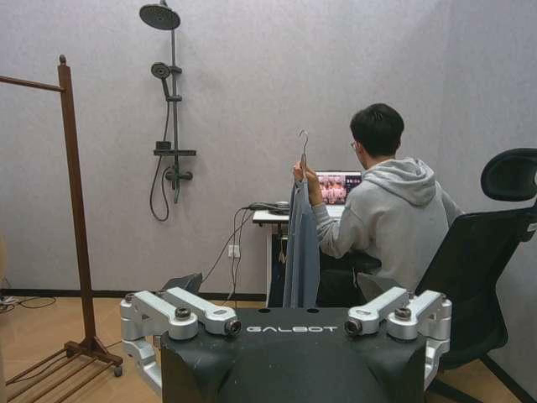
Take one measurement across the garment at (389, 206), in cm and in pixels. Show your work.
Physical size ≈ 39.7 cm
Endpoints: (362, 250), (419, 160)
Apparent size = √((419 - 362)² + (250 - 160)²) = 107 px
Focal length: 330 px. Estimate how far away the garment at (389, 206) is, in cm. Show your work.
Depth = focal length · physical size / apparent size = 330 · 39.7 / 107 = 122.4 cm
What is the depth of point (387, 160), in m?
1.26
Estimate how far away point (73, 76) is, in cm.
226.9
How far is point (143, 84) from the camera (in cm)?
227.1
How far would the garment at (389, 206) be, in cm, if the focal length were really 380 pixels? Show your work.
Depth = focal length · physical size / apparent size = 380 · 39.7 / 107 = 141.0 cm
